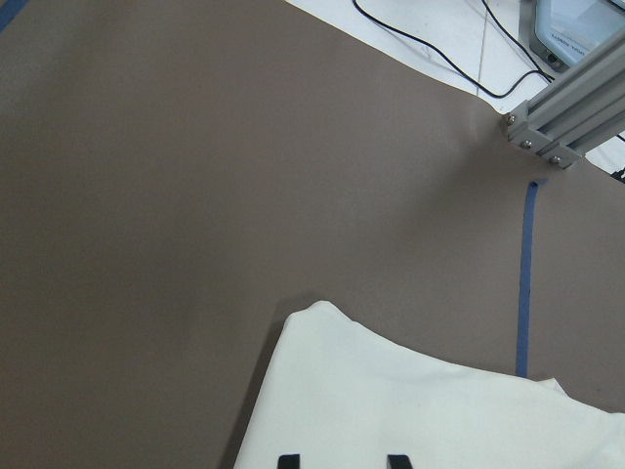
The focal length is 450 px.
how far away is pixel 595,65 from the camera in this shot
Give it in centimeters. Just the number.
32.8

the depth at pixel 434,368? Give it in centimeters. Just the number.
29.5

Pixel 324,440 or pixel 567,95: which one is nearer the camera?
pixel 324,440

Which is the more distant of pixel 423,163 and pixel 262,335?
pixel 423,163

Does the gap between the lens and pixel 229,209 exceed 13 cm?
Yes.

